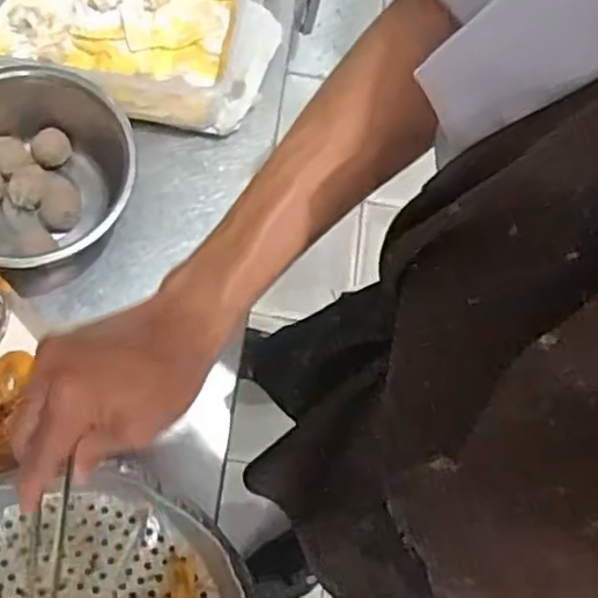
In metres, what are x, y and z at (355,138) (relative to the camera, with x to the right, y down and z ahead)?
(0.030, -0.091, 0.409)

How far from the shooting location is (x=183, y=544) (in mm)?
498

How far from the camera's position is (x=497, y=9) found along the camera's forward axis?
26.1 cm

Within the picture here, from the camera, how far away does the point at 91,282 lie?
1.985ft

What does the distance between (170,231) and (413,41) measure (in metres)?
0.303

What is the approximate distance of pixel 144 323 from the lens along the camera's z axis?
39.4 centimetres

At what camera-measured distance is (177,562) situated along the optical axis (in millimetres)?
498

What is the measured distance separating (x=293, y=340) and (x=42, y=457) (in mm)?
304

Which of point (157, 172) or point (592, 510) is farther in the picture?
point (157, 172)

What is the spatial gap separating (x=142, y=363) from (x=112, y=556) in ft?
0.642

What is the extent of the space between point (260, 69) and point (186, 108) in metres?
0.098

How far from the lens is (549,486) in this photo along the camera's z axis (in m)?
0.260

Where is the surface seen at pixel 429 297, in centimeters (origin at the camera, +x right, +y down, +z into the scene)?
(5.6, -0.1, 33.0)

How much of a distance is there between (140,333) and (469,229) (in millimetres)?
184

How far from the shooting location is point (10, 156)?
600 mm

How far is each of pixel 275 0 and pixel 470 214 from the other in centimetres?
51.3

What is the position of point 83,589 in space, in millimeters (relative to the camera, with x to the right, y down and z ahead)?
(-150, 201, 492)

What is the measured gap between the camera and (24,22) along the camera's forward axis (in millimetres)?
642

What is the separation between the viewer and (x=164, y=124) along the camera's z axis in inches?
25.73
